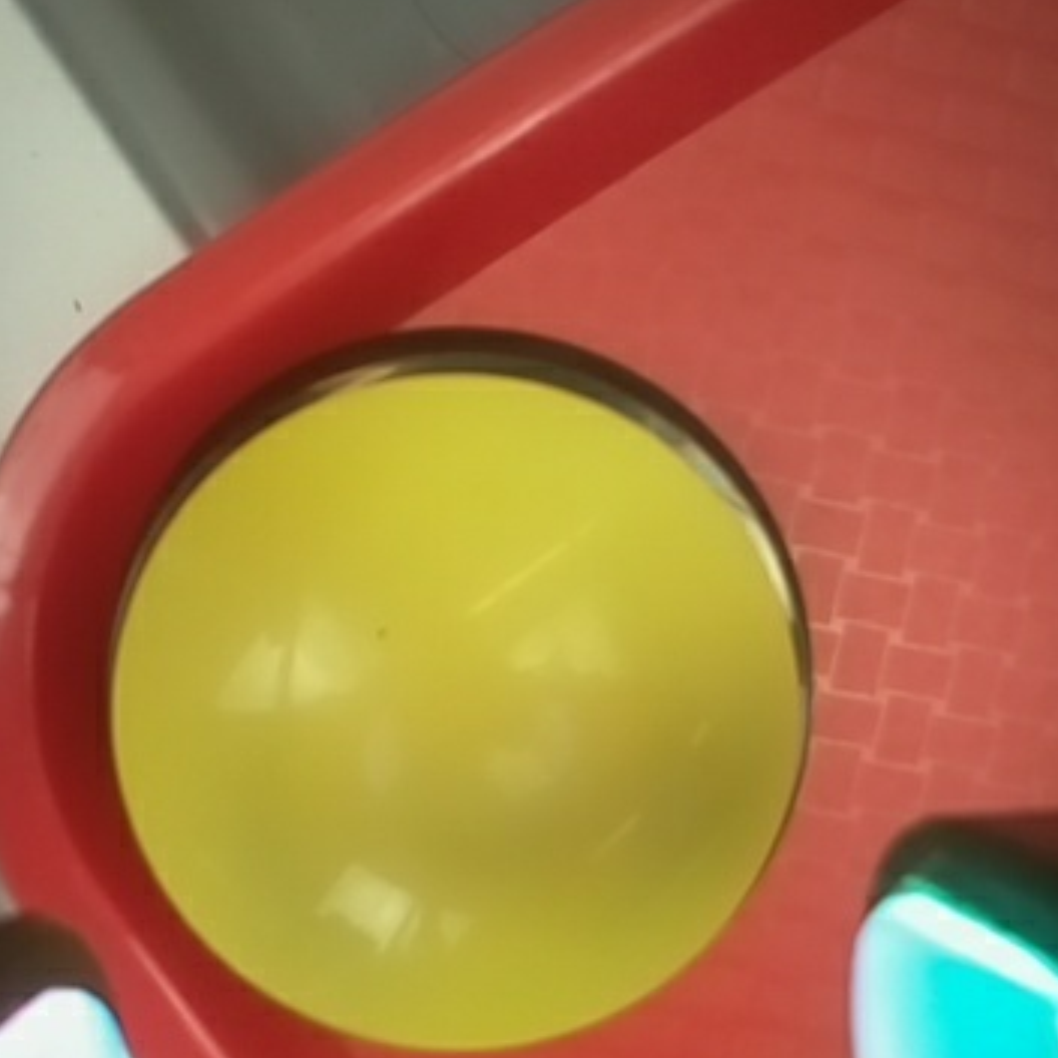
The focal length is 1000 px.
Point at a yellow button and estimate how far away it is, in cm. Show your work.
Pixel: (464, 665)
Endpoints: (112, 709), (807, 709)
Apparent size = 807 - 112 = 695 px
Actual size ~ 6.8 cm
Depth = focal length * actual size / apparent size = 1000 * 6.8 / 695 = 9.8 cm
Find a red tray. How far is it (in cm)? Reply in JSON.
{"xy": [1056, 223], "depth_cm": 12.8}
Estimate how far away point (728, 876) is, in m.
0.10
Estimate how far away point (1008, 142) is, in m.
0.13
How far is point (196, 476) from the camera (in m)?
0.10
